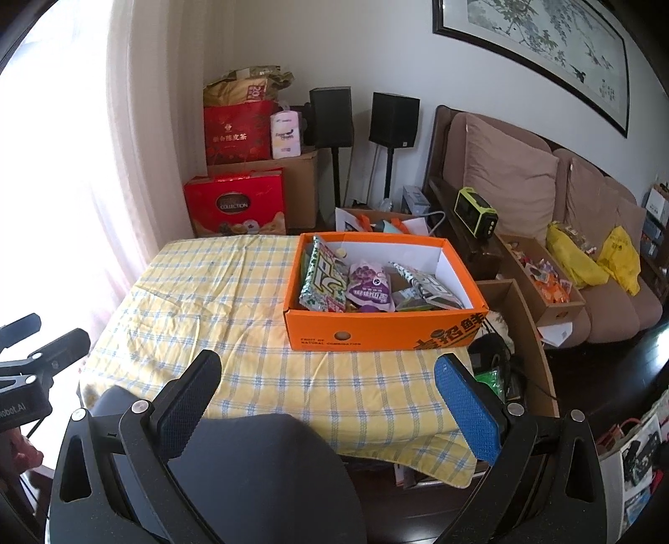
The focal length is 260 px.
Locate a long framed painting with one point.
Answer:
(540, 46)

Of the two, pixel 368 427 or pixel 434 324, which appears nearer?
pixel 368 427

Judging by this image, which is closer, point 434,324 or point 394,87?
point 434,324

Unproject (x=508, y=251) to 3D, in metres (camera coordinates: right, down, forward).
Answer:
(0.576, -0.084, 0.670)

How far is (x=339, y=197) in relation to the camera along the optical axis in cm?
104.9

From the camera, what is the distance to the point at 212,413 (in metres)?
0.239

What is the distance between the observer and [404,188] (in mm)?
1136

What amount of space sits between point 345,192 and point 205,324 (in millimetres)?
833

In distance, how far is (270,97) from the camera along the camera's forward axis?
0.676 m

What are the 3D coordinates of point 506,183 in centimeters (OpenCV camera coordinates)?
(69.4, -36.8, 77.6)

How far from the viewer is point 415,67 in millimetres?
794

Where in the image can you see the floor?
(619, 377)

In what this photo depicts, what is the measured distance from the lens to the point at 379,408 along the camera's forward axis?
0.256 metres

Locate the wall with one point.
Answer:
(356,46)

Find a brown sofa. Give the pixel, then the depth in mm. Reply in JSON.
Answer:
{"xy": [523, 188], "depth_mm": 774}

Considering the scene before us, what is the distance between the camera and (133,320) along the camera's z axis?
0.347 metres

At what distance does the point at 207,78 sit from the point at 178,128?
287 millimetres

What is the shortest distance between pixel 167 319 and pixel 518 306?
2.359 ft

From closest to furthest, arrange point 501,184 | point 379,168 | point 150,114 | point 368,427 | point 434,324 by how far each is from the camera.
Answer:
point 368,427 < point 434,324 < point 150,114 < point 501,184 < point 379,168

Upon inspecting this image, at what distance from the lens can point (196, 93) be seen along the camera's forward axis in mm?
576

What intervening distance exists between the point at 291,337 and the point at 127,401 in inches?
9.15
